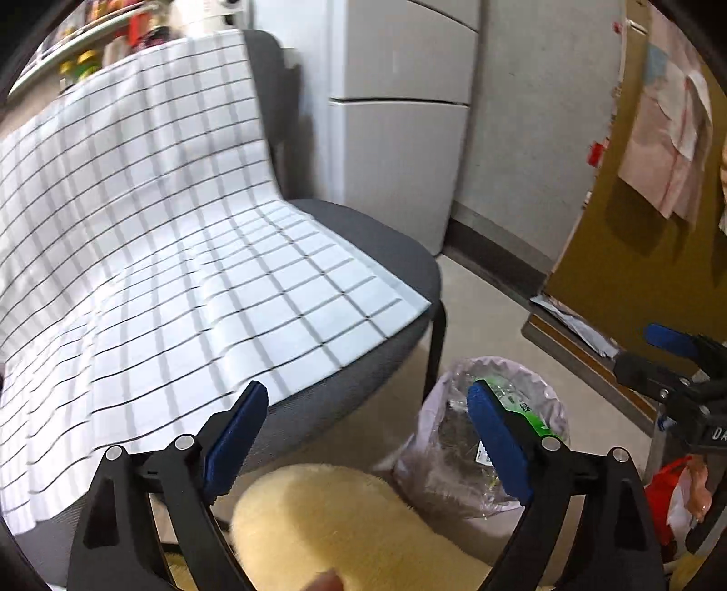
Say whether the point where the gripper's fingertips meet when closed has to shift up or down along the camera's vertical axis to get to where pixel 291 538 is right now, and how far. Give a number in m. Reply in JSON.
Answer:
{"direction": "down", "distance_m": 0.113}

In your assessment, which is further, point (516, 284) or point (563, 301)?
point (516, 284)

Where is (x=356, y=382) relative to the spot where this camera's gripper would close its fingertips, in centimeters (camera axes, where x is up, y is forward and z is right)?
(-2.4, 9.0, -0.8)

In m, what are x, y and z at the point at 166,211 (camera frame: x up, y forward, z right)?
(0.156, 0.341, -0.316)

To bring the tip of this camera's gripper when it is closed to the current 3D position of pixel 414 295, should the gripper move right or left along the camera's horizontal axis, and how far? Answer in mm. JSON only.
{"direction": "right", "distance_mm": 46}

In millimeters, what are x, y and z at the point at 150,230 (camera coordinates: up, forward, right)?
(126, 337, -344)

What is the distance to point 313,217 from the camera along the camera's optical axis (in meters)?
0.38

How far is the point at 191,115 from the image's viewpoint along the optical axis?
0.29 m

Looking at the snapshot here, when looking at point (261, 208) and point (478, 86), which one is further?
point (478, 86)

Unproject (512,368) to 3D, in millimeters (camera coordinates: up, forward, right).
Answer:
(-106, 447, 264)

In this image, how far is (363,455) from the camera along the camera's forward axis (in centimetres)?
59.1

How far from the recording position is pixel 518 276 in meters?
0.96

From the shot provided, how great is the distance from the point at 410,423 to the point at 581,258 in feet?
2.34

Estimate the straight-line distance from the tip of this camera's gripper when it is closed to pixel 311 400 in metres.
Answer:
0.09

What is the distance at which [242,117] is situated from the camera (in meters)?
0.34

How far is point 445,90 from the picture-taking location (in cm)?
55.3

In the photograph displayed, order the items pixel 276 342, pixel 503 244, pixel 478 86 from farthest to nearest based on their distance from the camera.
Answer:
pixel 503 244, pixel 478 86, pixel 276 342

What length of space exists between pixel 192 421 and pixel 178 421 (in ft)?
0.04

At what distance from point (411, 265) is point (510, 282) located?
0.87 m

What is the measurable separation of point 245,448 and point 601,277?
97.1 centimetres

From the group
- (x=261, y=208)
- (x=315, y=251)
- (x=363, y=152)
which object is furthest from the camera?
(x=363, y=152)

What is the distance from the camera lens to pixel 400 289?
273mm

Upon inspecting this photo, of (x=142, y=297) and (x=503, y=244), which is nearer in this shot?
(x=142, y=297)

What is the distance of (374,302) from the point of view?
265mm

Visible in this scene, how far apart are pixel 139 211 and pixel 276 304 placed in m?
0.30

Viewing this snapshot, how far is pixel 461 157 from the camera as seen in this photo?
871mm

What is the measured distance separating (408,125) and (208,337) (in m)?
0.62
